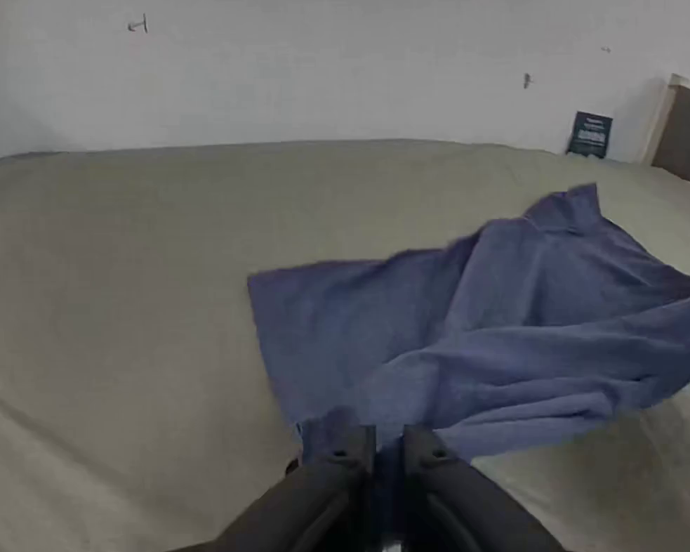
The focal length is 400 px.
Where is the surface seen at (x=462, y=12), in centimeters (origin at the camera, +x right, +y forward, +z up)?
(26.4, 78.3, 62.9)

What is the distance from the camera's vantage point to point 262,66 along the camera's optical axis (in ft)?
2.60

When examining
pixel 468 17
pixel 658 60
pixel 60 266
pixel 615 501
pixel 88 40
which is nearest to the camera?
pixel 615 501

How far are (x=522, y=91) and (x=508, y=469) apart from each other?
99.7 centimetres

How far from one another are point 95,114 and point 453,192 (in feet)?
2.66

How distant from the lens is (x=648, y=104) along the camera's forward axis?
1.01 metres

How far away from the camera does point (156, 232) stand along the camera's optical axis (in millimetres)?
500

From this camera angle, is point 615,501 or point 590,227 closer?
point 615,501

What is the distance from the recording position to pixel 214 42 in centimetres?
73.8

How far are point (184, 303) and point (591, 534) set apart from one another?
0.42m

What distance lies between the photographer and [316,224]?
21.31 inches

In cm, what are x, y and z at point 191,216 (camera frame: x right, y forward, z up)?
(-21.9, 53.8, 8.2)

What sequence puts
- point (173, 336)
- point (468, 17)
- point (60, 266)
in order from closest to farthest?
point (173, 336) < point (60, 266) < point (468, 17)

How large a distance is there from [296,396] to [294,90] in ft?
2.42

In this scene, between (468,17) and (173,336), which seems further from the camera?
(468,17)

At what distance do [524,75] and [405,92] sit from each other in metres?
0.35

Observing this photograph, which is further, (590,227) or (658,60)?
(658,60)

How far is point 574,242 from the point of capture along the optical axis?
531 mm

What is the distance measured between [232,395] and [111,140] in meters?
0.79

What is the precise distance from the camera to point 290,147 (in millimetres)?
805

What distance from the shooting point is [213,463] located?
0.26 metres

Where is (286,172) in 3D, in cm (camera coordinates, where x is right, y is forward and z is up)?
(-10.7, 68.9, 18.2)

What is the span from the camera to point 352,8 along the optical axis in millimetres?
746
